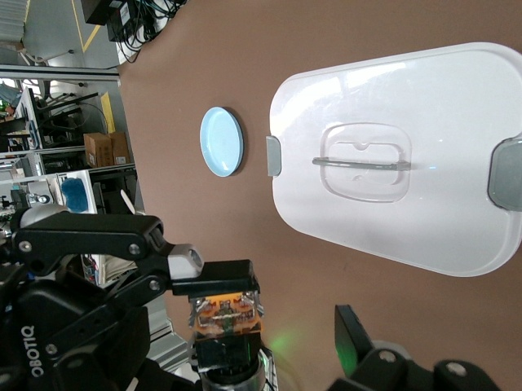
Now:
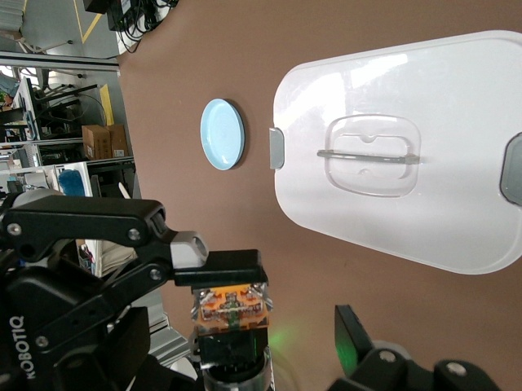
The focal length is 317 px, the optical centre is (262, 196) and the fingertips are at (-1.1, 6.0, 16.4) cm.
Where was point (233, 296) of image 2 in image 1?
[226, 304]
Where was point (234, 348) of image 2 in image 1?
[229, 352]
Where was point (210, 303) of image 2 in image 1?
[205, 310]
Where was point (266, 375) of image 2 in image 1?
[260, 377]
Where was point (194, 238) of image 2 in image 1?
[190, 250]
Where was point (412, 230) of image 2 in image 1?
[405, 235]
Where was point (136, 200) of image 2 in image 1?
[136, 216]
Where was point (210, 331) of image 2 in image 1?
[206, 336]
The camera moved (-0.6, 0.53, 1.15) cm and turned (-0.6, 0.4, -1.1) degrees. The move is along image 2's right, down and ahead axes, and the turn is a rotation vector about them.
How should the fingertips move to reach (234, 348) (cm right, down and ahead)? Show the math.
In image 1: (229, 352)
Lens distortion: small
With the camera's turn undone = (229, 352) rotated by (0.6, -0.4, 1.1) degrees = (224, 347)
Disparity in x = 224 - 234 = -10 px
Pixels from centre = 224 - 262 = -38 px
Depth = (focal length * move right - pixels from centre * move ahead) / disparity = (317 * (-0.6) - (-38) * 1.15) / (-10) = (-190.2 - (-43.7)) / (-10) = -146.5 / (-10) = 14.7 cm
Right of the camera = (x - centre x) * depth / focal length = (234 - 262) * 14.7 / 317 = -1.3 cm
Down from the camera = (y - centre y) * depth / focal length = (348 - 196) * 14.7 / 317 = 7.0 cm
From the fingertips = (right, down, depth) - fingertips = (-1.3, 7.0, 14.7) - (-1.1, 6.0, 16.4) = (-0.2, 1.0, -1.7) cm
Between the fingers? yes
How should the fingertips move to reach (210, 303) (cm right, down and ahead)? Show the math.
In image 1: (205, 310)
Lens distortion: small
With the camera's turn undone = (205, 310) rotated by (0.6, -0.4, 1.1) degrees = (201, 305)
Disparity in x = 201 - 210 = -9 px, too small to triangulate
Depth by eye ≈ 14.4 cm
Right of the camera = (x - centre x) * depth / focal length = (210 - 262) * 14.4 / 317 = -2.4 cm
Down from the camera = (y - centre y) * depth / focal length = (303 - 196) * 14.4 / 317 = 4.9 cm
From the fingertips = (right, down, depth) - fingertips = (-2.4, 4.9, 14.4) - (-1.1, 6.0, 16.4) = (-1.3, -1.1, -2.0) cm
Between the fingers? maybe
